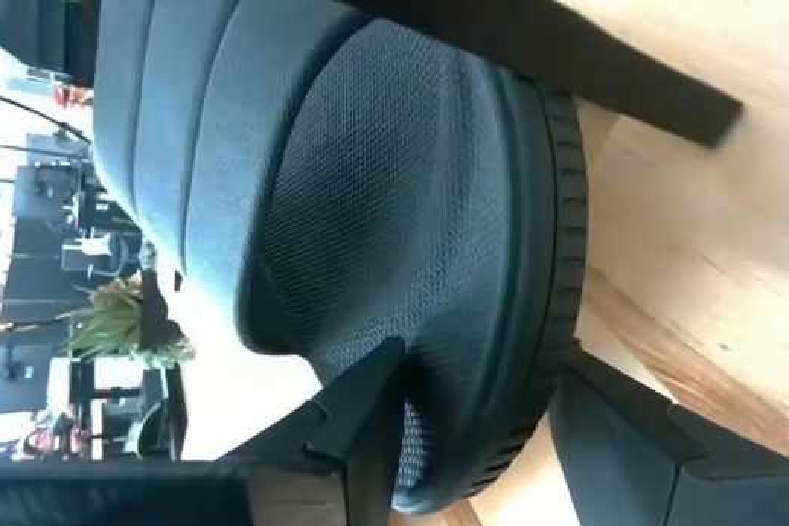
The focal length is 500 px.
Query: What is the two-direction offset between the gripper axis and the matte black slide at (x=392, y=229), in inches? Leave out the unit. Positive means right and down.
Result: -0.8, -1.2
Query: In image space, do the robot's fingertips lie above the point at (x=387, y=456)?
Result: yes
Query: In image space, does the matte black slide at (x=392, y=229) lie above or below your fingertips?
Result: above
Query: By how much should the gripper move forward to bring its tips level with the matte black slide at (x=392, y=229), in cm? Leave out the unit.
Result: 0.6
